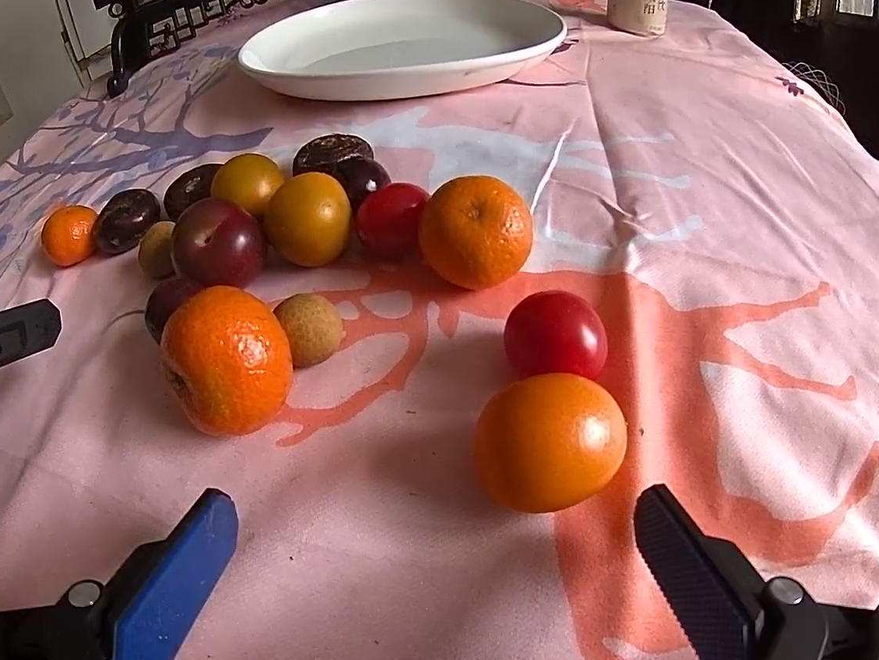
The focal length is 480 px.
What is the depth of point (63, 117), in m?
0.402
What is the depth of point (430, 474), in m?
0.136
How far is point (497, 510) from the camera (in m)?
0.128
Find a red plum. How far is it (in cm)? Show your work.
Pixel: (555, 335)
Endpoints: (503, 332), (607, 336)
Apparent span = √((607 − 503)² + (336 − 332)²) = 104 px
True span ≈ 3.1 cm
Distance = focal length × true span / apparent span = 480 × 3.1 / 104 = 14.3 cm
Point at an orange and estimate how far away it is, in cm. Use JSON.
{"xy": [550, 442], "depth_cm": 10.8}
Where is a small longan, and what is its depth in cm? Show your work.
Pixel: (310, 330)
Endpoints: (299, 293), (325, 360)
Apparent span = √((325 − 299)² + (360 − 293)²) = 72 px
True span ≈ 2.4 cm
Distance = focal length × true span / apparent span = 480 × 2.4 / 72 = 16.0 cm
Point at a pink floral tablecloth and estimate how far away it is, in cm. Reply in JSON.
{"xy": [717, 174], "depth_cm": 21.6}
